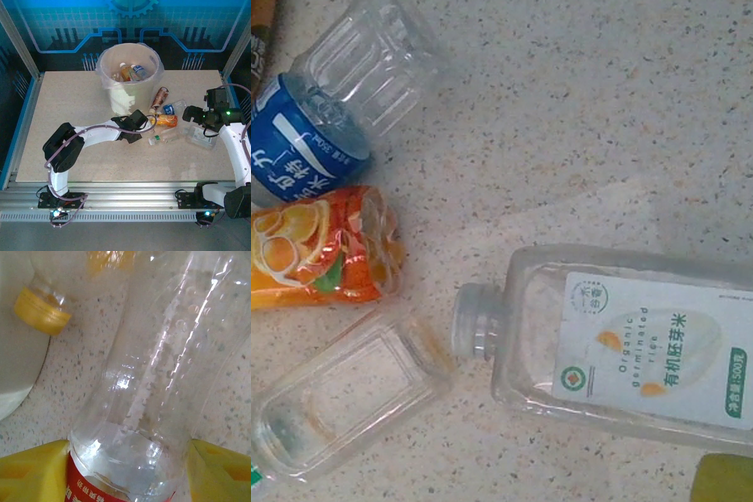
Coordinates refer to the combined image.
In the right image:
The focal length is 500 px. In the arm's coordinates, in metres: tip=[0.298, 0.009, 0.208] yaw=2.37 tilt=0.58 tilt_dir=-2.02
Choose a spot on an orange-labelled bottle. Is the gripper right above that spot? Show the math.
Orange-labelled bottle: at (273, 260)
Going straight down, the gripper lands at: (507, 395)
Error right in the picture ~ -0.119 m
Error up in the picture ~ 0.069 m
Picture right, in the arm's axes = (cos(yaw), sin(yaw)) = (cos(2.37), sin(2.37)) = (-0.717, 0.697)
Picture up, in the arm's axes = (-sin(yaw), cos(yaw)) = (-0.697, -0.717)
Move = error right * picture right + error up * picture up = -0.119 * (-0.717, 0.697) + 0.069 * (-0.697, -0.717) = (0.037, -0.132) m
Target = tip + move = (0.298, 0.009) + (0.037, -0.132) = (0.335, -0.123) m
Distance to move = sqrt(0.037**2 + (-0.132)**2) = 0.137 m
Lined up (within 0.02 m)? 0.137 >= 0.02, so no
